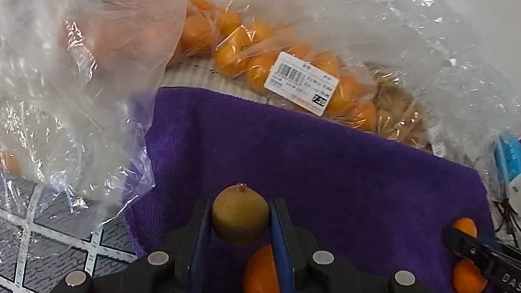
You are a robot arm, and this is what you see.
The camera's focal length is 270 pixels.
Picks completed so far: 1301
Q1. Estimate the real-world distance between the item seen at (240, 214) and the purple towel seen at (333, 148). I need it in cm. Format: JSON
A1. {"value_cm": 11.5}

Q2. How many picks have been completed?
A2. So far, 1301 picks have been completed.

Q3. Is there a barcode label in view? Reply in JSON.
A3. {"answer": "yes"}

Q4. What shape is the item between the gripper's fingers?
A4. It is roughly round.

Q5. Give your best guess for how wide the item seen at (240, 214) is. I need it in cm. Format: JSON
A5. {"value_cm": 2.4}

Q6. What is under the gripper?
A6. A dark purple cloth is spread out under the gripper.

